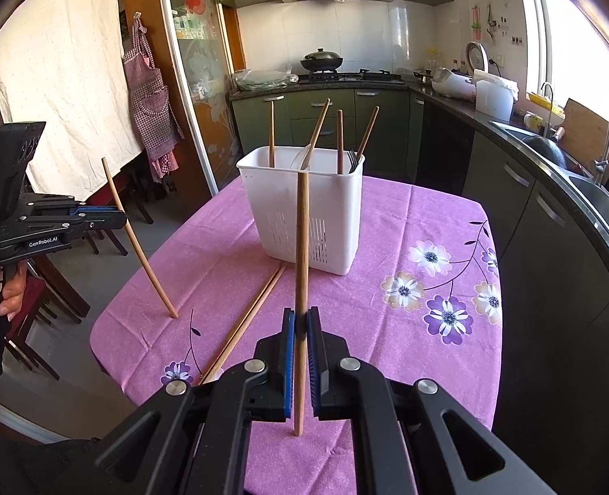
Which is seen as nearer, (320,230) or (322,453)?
(322,453)

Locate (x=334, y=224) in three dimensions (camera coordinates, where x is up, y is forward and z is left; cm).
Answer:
(2.7, 28.2, -3.4)

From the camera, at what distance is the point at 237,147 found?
1794 millimetres

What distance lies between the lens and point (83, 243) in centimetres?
181.8

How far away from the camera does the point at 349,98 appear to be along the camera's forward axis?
149.7 centimetres

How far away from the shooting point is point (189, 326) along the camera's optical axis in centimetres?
30.7

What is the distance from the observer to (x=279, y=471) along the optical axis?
0.169 metres

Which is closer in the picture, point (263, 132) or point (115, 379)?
point (115, 379)

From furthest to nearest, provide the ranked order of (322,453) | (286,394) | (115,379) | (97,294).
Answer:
(97,294) → (115,379) → (322,453) → (286,394)

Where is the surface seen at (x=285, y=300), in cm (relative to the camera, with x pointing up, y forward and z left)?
(-7.0, 32.6, 2.5)

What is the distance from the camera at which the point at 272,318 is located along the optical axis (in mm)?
307

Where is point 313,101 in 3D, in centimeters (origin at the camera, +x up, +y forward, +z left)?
(102.1, 153.8, -6.6)

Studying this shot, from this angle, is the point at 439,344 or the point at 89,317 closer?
the point at 439,344

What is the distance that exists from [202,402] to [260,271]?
11.98 inches

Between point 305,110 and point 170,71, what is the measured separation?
3.171 ft

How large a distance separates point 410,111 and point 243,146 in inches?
50.95

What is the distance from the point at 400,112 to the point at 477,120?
93.0 cm

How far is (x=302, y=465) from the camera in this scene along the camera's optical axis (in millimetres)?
174

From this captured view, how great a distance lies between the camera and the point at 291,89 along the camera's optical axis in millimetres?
1480

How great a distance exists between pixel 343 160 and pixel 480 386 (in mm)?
310

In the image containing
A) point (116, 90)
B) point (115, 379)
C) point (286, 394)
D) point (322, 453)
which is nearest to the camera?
point (286, 394)

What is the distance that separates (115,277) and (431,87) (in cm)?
269.2

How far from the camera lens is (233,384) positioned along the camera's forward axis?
6.8 cm
